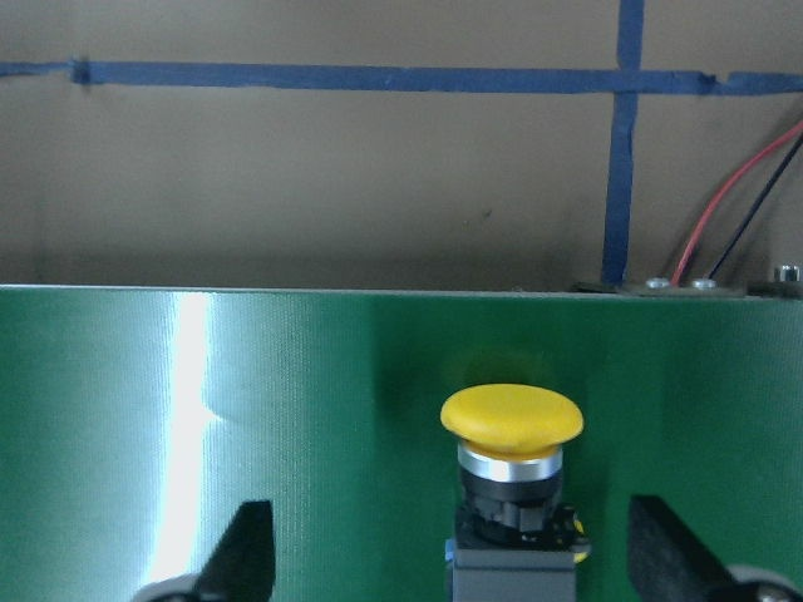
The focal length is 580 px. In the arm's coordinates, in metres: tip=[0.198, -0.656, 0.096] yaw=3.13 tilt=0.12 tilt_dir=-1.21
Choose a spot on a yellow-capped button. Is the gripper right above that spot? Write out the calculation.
Yellow-capped button: at (515, 423)
Spot straight below the gripper: (445, 484)
Gap right in the image ≈ 0.019 m
Gap up in the image ≈ 0.024 m
Image right, in the arm's axes = (cos(yaw), sin(yaw)) = (cos(3.13), sin(3.13)) = (-1.000, 0.012)
Image up, in the arm's axes = (-sin(yaw), cos(yaw)) = (-0.012, -1.000)
Move = gap right * image right + gap up * image up = 0.019 * (-1.000, 0.012) + 0.024 * (-0.012, -1.000) = (-0.019, -0.024) m
New position = tip + move = (0.198, -0.656) + (-0.019, -0.024) = (0.179, -0.680) m
Length of the move = sqrt((-0.019)^2 + (-0.024)^2) = 0.031 m
Lined up (within 0.02 m)? 0.031 >= 0.02, so no
